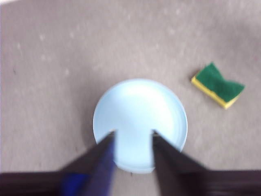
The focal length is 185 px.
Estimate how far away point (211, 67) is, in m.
0.453
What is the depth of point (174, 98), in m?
0.423
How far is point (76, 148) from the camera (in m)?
0.388
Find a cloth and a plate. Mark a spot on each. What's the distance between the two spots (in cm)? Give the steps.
Cloth: pixel (218, 85), depth: about 43.4 cm
Plate: pixel (140, 122), depth: about 41.3 cm
Difference in the image plane: about 20.3 cm
Depth difference = 43.4 - 41.3 = 2.1 cm
Total distance = sqrt(difference in the image plane^2 + depth difference^2) = sqrt(20.3^2 + 2.1^2) = 20.4 cm
